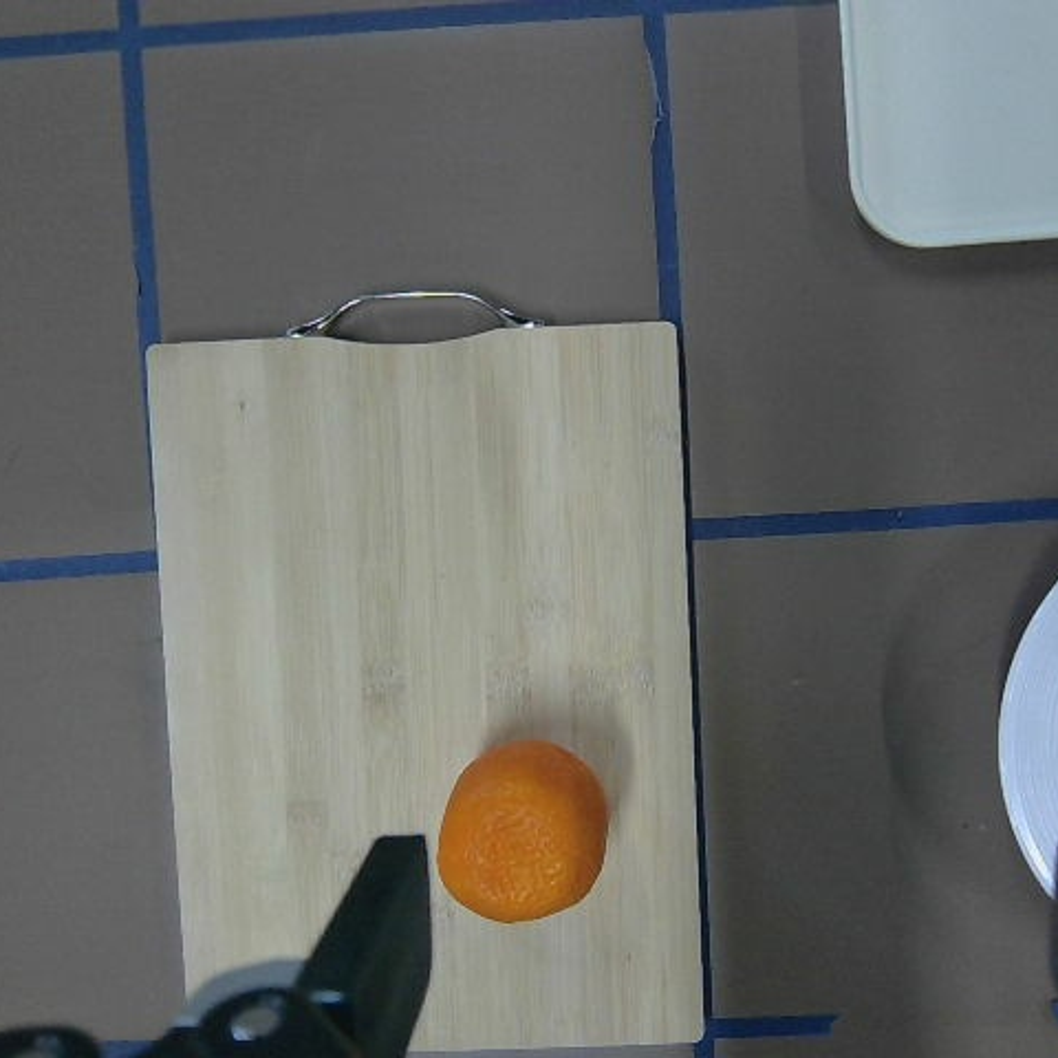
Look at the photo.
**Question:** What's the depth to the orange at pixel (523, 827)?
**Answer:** approx. 40.6 centimetres

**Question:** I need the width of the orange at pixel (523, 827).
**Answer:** approx. 6.8 centimetres

